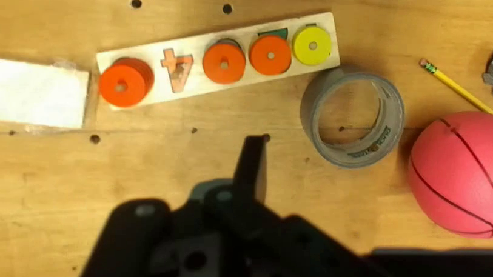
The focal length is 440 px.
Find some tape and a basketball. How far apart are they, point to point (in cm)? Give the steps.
Tape: pixel (392, 130), depth ≈ 41.9 cm
Basketball: pixel (461, 173), depth ≈ 37.4 cm
Difference in the image plane ≈ 5.8 cm
Depth difference = 41.9 − 37.4 = 4.5 cm
Distance = √(difference in the image plane² + depth difference²) = √(5.8² + 4.5²) = 7.3 cm
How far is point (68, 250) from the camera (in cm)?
43.0
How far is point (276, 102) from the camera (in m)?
0.437
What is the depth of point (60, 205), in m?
0.419
